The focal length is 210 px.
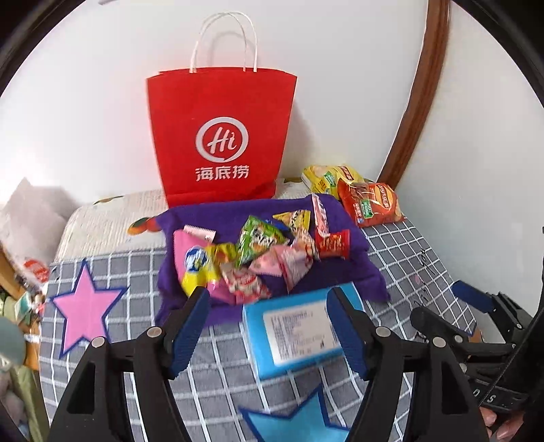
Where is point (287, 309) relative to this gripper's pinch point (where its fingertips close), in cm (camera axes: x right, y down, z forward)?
(2.4, 5.2, 10.6)

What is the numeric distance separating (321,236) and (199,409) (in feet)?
1.08

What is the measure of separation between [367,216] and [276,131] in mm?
262

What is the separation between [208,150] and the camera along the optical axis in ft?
1.02

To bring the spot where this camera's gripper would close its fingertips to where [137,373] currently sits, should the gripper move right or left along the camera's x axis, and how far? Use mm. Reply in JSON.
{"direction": "left", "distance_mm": 43}

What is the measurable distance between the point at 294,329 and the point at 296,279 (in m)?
0.10

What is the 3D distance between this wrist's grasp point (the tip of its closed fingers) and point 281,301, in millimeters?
122

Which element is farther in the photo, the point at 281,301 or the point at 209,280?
the point at 209,280

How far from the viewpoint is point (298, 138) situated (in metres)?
0.47

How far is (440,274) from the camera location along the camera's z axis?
0.37m

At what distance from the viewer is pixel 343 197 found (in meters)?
0.43

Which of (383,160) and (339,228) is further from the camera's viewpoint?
(383,160)

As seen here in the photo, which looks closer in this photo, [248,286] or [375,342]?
[375,342]

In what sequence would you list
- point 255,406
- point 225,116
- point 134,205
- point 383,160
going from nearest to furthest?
point 255,406 → point 225,116 → point 134,205 → point 383,160

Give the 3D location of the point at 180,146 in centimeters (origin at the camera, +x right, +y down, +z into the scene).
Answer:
(-13.9, -14.3, 28.9)

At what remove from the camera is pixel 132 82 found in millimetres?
249

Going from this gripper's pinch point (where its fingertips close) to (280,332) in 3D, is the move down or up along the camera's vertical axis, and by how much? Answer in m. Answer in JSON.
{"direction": "down", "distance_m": 0.073}

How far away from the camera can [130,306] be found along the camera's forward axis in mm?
256

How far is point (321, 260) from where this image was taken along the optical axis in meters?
0.36

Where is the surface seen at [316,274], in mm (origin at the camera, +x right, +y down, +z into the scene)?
(83, 65, 346)

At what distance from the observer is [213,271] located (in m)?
0.26

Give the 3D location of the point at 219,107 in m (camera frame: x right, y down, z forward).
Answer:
(-0.071, -0.189, 0.259)

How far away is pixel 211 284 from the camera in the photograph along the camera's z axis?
10.35 inches

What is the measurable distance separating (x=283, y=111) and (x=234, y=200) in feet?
0.64

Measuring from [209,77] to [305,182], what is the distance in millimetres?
353

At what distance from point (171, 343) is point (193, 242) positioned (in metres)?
0.22

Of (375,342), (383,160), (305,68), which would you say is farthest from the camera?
(383,160)
